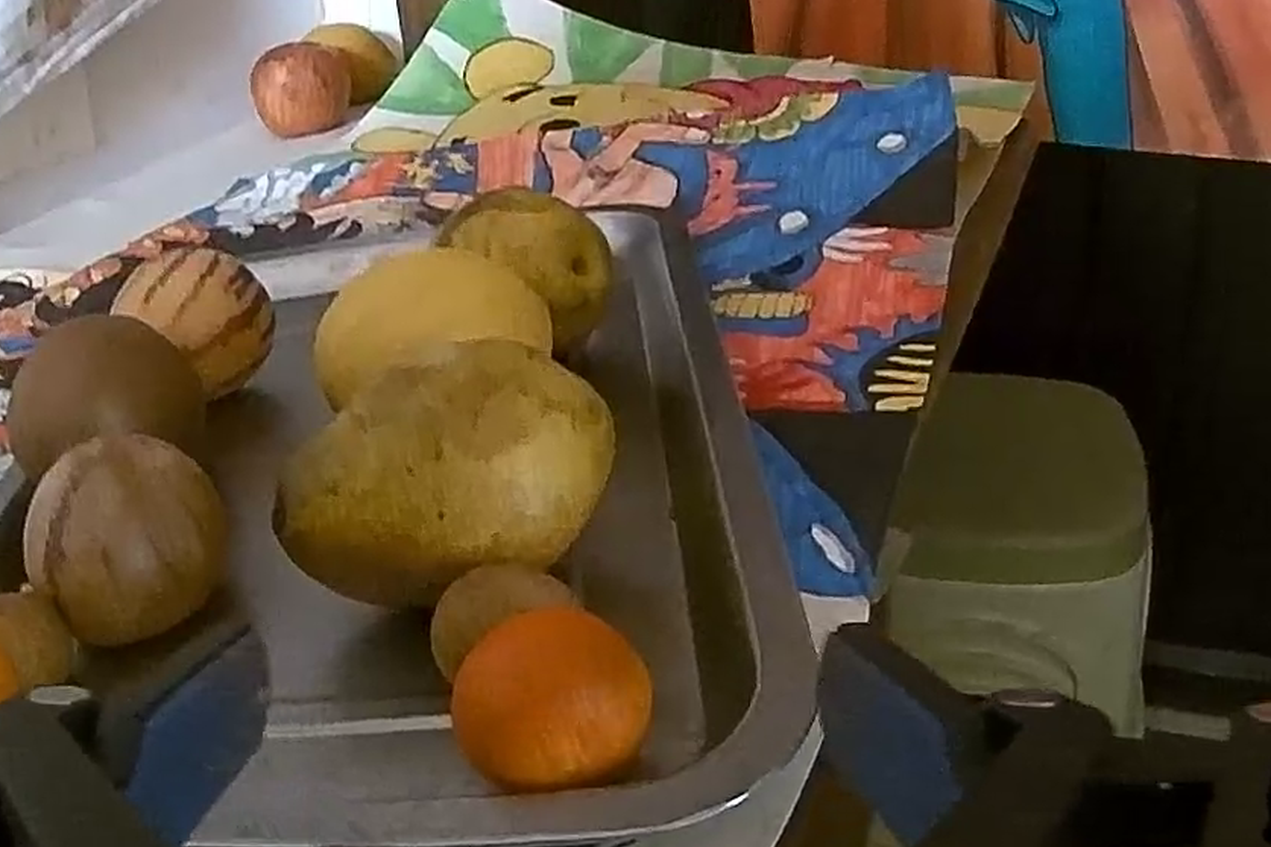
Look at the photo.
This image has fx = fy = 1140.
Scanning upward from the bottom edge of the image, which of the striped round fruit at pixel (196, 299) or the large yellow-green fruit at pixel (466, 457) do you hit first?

The large yellow-green fruit

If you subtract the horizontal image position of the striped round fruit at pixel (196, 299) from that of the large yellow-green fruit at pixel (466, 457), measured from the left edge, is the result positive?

Yes

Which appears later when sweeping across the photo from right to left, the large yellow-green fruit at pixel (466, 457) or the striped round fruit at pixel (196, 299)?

The striped round fruit

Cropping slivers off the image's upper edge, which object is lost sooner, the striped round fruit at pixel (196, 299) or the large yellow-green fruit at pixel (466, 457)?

The striped round fruit

